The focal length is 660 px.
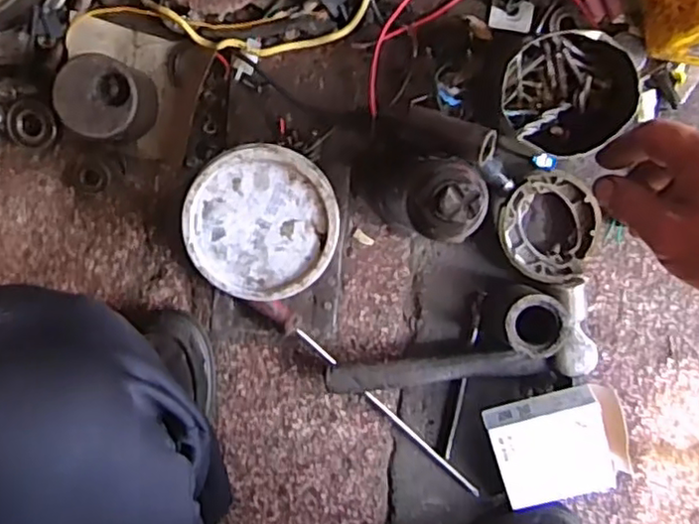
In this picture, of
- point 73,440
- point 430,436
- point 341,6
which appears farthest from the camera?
point 430,436

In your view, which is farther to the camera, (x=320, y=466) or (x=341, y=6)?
(x=320, y=466)

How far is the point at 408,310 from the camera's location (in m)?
0.641

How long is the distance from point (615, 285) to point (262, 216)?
358 millimetres

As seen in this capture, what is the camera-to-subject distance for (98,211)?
2.044ft

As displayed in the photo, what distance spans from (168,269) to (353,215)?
185 mm

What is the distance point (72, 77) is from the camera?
20.77 inches

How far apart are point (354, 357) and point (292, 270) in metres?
0.151

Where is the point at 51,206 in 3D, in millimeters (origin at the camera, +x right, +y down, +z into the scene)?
(-281, -52, 622)

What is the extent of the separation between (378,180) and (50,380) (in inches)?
16.02

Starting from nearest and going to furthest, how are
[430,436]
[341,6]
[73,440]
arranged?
1. [73,440]
2. [341,6]
3. [430,436]

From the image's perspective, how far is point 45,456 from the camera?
25.6 centimetres

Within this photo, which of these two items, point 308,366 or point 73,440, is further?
point 308,366

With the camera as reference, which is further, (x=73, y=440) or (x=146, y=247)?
(x=146, y=247)

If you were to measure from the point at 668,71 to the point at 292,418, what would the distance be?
48.6 centimetres

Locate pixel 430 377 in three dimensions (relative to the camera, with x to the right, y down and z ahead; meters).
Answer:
(0.076, 0.109, 0.623)

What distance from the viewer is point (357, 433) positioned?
0.652 m

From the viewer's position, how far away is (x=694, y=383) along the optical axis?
66.4 cm

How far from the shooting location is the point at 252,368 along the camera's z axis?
0.644m

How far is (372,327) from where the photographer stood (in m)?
0.640

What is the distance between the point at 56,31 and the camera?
579mm

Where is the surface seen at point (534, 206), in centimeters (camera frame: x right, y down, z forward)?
(17.6, -5.2, 62.9)

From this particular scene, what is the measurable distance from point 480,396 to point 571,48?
0.331 meters
